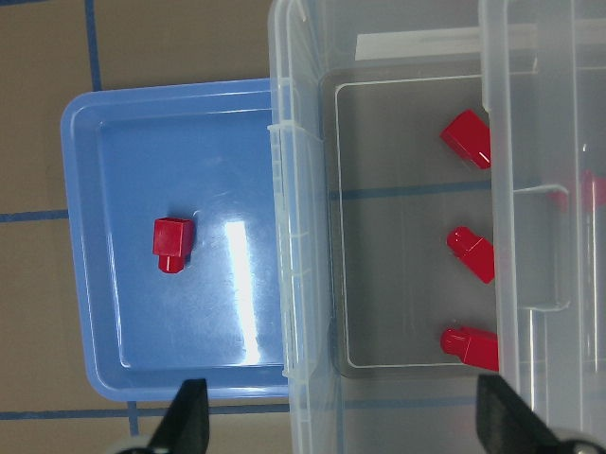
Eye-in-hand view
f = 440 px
Operator: What is the distance between pixel (496, 390) and pixel (340, 221), measured point to point? I need it in inches. Leave out the unit.
Robot: 13.5
Operator: Camera distance of pixel (115, 383)? I need it in inches. Leave out the unit.
Robot: 19.4
Operator: How far off is pixel (115, 383) from pixel (65, 188)? I need it in inches. Leave out the unit.
Robot: 8.8
Operator: Give me the range from the camera to pixel (65, 188). I need it in inches. Leave out the unit.
Robot: 18.6
